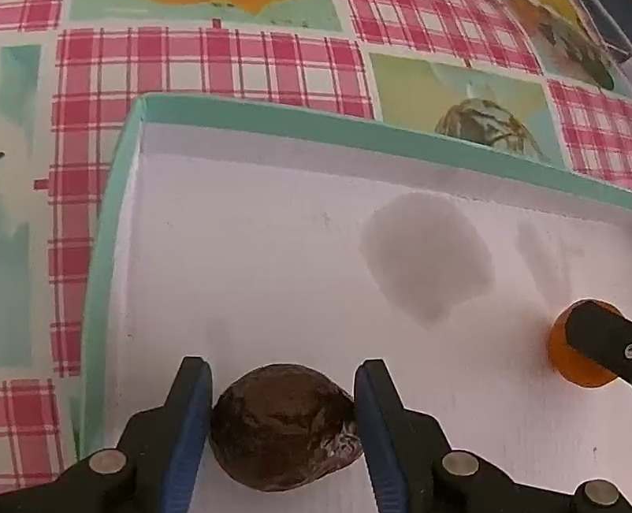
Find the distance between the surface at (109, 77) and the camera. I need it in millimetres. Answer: The camera is 154 millimetres from the surface at (109, 77).
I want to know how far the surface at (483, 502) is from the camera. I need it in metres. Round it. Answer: Somewhere near 0.07 metres.
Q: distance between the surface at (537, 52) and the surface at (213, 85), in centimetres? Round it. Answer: Approximately 20 centimetres.
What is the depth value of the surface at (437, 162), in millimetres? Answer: It's roughly 176 millimetres from the lens.
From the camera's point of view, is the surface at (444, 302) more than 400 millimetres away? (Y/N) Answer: N
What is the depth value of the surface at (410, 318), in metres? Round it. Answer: Somewhere near 0.17 metres.
